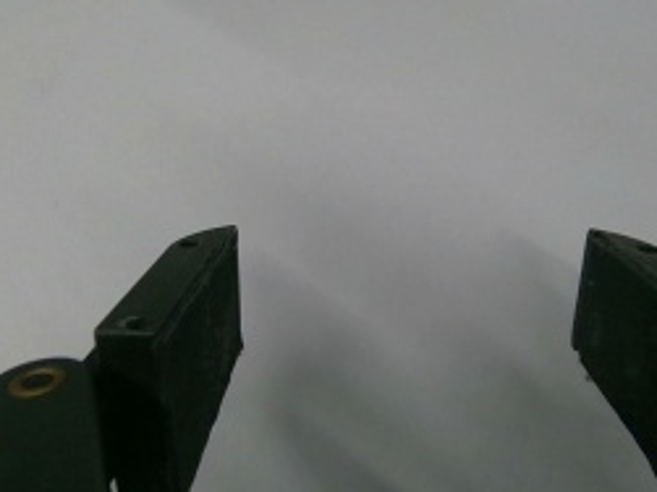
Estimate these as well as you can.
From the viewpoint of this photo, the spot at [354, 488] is 11.0 cm away.
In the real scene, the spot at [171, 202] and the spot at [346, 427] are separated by 6.9 cm, point to point.
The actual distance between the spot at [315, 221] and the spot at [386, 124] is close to 3.4 cm.
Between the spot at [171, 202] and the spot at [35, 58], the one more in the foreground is the spot at [171, 202].
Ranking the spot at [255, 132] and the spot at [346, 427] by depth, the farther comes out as the spot at [255, 132].
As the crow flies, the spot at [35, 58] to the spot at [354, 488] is 14.7 cm.
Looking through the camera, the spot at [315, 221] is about 13.7 cm away.
